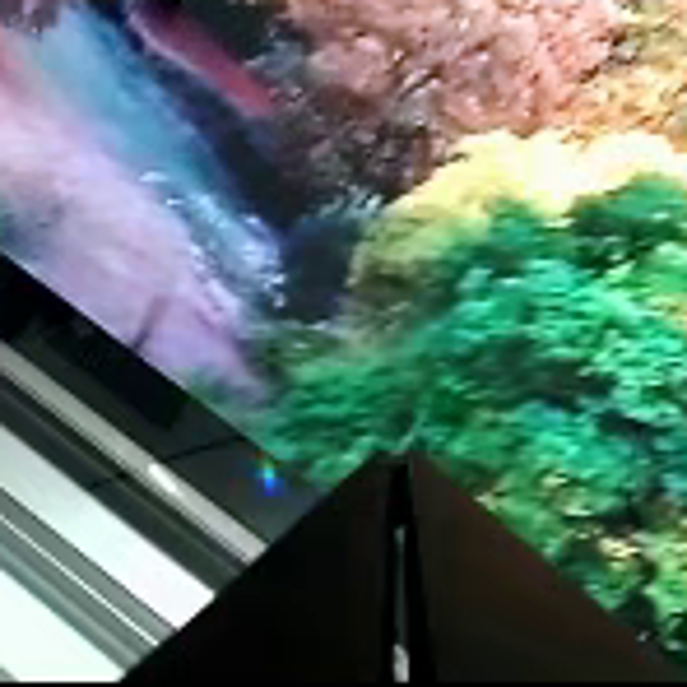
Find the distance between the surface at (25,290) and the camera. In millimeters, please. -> 407 mm.
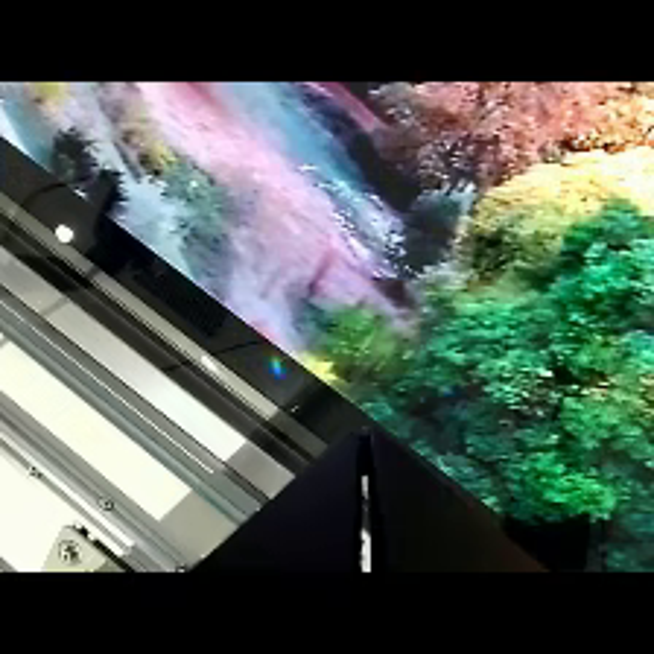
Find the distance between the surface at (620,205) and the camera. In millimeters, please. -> 304 mm.
